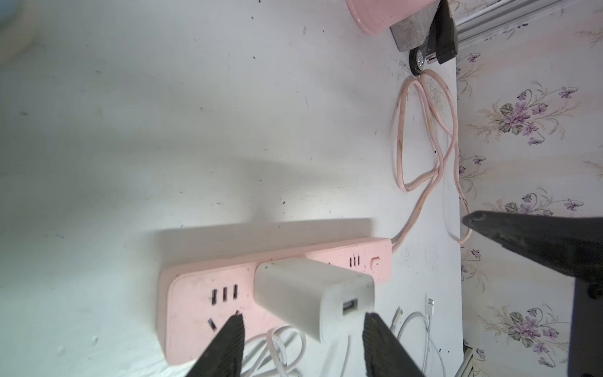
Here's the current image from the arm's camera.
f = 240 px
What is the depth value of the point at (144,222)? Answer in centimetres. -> about 13.8 centimeters
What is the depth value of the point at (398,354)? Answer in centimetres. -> about 7.1 centimeters
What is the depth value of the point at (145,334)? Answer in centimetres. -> about 13.7 centimeters
